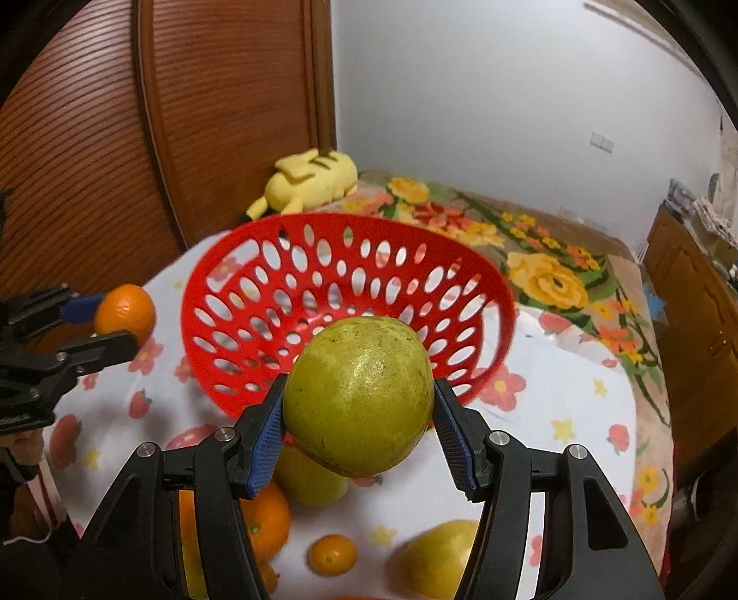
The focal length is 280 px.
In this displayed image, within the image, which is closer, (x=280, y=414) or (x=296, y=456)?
(x=280, y=414)

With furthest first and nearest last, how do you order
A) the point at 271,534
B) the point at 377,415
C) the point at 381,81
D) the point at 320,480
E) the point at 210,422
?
1. the point at 381,81
2. the point at 210,422
3. the point at 320,480
4. the point at 271,534
5. the point at 377,415

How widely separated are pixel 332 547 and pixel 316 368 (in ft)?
0.43

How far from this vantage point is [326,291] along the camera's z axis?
0.996 feet

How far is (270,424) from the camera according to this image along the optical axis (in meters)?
0.09

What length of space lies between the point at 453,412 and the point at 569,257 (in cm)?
109.8

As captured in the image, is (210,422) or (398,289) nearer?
(210,422)

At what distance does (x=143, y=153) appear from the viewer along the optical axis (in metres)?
0.52

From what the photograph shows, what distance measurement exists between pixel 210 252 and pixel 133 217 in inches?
26.07

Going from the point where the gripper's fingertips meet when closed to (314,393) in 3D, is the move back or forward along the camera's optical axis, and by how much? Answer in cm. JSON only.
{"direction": "back", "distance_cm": 4.2}

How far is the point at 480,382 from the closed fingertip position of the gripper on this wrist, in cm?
6.3

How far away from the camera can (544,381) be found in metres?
0.24

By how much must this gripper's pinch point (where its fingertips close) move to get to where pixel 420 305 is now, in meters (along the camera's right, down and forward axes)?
(0.056, -0.037, 0.142)

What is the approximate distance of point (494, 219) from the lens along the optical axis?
3.357 feet

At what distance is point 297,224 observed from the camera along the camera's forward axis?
27.7cm

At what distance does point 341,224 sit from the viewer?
28.8 centimetres

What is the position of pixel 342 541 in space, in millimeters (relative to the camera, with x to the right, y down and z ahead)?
(-12, 148, 133)

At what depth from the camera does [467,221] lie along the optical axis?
3.306ft

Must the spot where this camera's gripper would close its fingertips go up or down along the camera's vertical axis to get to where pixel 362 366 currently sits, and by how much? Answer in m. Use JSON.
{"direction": "up", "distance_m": 0.018}

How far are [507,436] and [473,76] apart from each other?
6.508 ft

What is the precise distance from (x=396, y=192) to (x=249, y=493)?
1231 mm

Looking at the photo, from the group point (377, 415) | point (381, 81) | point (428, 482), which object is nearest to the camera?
point (377, 415)

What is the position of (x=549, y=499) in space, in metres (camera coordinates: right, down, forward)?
(0.057, 0.058, 0.057)

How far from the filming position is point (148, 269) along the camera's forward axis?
0.69m

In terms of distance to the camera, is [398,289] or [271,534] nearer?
[271,534]

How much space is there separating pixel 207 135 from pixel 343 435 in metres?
0.92

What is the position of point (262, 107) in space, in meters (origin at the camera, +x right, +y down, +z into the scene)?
(-0.346, -0.696, 0.778)
